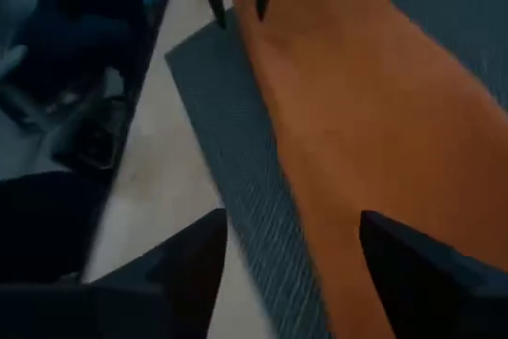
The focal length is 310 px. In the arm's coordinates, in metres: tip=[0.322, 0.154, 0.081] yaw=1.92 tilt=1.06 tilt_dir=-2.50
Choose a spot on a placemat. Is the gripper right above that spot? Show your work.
Placemat: at (234, 161)
Going straight down, the gripper lands at: (347, 280)
Error right in the image ≈ -0.078 m
Error up in the image ≈ 0.108 m
Image right, in the arm's axes = (cos(yaw), sin(yaw)) = (cos(1.92), sin(1.92)) = (-0.342, 0.940)
Image up, in the arm's axes = (-sin(yaw), cos(yaw)) = (-0.940, -0.342)
Move = error right * image right + error up * image up = -0.078 * (-0.342, 0.940) + 0.108 * (-0.940, -0.342) = (-0.075, -0.110) m
Goal = tip + move = (0.322, 0.154) + (-0.075, -0.110) = (0.247, 0.044) m
Length of the move = sqrt((-0.075)^2 + (-0.110)^2) = 0.133 m
Lined up (within 0.02 m)? 0.133 >= 0.02, so no
